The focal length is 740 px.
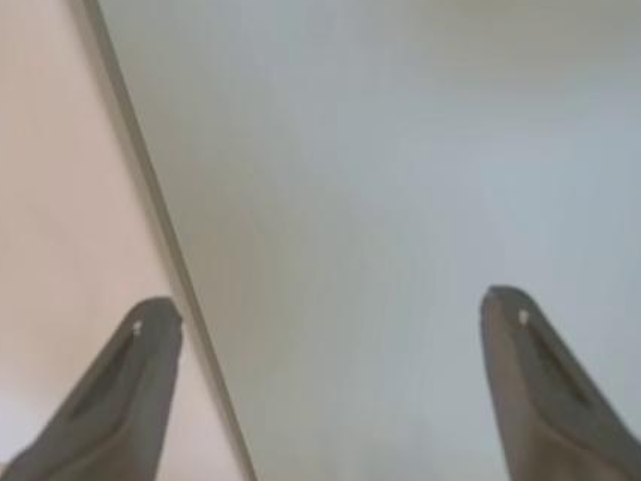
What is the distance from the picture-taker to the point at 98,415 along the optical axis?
0.275ft

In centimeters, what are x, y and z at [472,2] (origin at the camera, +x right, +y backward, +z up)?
(5.7, -27.5, 9.0)

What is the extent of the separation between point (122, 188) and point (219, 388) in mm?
153

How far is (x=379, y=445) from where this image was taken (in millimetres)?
450

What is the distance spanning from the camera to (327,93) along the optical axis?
0.31 m

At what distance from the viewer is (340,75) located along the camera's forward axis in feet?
0.98

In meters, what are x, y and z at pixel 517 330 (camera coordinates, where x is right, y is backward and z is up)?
(0.025, -0.096, -0.012)

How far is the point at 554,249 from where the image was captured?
343 millimetres

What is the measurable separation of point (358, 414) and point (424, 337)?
7.5 cm

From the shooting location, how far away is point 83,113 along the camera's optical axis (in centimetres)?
32.4

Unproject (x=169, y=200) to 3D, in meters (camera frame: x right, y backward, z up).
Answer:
(-0.072, -0.349, 0.019)

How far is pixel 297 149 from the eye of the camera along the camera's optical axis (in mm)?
325

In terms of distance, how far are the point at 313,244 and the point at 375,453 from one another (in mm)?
167

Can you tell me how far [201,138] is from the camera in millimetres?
326

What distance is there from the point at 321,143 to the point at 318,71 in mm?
34

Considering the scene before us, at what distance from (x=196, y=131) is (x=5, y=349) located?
205mm

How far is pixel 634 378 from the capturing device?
390 mm
